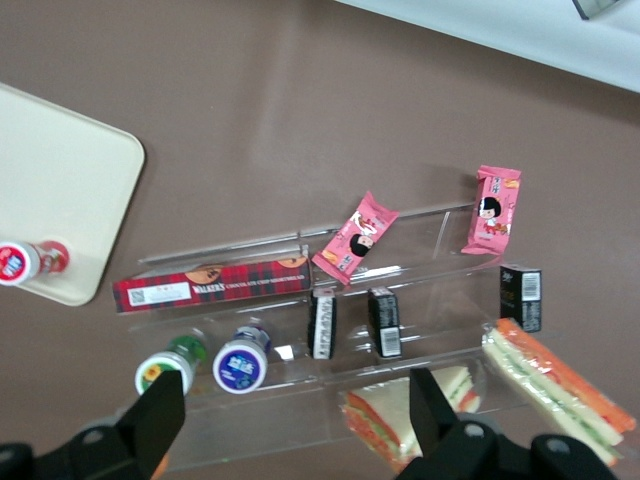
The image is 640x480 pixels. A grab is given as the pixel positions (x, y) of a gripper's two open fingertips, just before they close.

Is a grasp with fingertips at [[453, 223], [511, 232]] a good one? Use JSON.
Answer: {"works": true}

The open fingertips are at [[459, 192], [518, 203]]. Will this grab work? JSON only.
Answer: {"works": true}

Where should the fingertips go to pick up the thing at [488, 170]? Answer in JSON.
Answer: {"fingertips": [[456, 201], [515, 216]]}

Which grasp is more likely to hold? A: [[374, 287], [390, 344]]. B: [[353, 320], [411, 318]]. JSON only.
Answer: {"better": "B", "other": "finger_hits_object"}

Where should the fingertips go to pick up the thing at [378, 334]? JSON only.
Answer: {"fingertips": [[362, 322], [403, 317]]}

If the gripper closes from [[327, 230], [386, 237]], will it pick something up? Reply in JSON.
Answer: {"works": true}

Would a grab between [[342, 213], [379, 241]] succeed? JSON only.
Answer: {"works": true}

